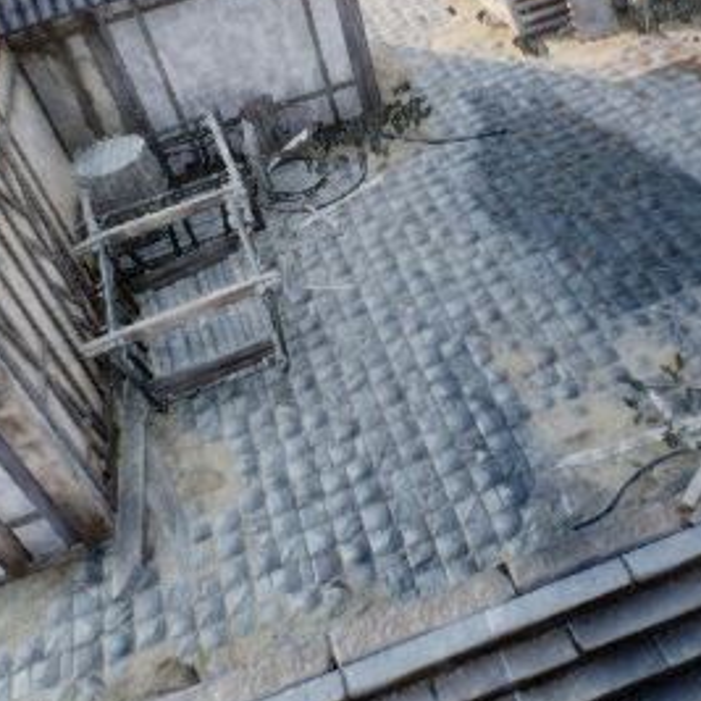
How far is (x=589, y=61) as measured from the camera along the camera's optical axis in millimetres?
11367

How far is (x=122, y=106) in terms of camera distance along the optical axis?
34.5 ft

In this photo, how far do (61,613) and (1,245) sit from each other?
3.12 metres

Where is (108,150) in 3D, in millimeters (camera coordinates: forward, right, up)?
(10098, -2913, 2470)

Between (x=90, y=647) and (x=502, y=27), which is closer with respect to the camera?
(x=90, y=647)

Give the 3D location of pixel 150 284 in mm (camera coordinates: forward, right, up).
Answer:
(9752, -2280, 814)

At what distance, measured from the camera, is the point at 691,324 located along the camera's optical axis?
7881 millimetres

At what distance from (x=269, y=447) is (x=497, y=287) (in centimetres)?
288

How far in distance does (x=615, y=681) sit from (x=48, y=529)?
4.72 m

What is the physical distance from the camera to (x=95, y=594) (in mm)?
7456

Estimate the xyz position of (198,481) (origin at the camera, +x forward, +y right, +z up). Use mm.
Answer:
(7998, -1386, -1152)

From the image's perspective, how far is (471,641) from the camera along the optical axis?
252 inches

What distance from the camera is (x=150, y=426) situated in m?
8.53

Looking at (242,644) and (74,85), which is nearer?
(242,644)

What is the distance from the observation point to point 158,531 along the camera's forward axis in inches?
304

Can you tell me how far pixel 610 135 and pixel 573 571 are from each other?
5855 millimetres

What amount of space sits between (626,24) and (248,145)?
603 cm

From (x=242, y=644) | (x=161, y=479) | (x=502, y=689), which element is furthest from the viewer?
(x=161, y=479)

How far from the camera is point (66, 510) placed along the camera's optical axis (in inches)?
291

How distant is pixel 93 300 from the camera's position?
9.52 m

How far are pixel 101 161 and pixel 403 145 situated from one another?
384 centimetres

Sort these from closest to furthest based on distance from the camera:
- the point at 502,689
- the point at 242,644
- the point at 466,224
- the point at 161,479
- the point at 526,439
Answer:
the point at 502,689 < the point at 242,644 < the point at 526,439 < the point at 161,479 < the point at 466,224

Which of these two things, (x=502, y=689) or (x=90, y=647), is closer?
(x=502, y=689)
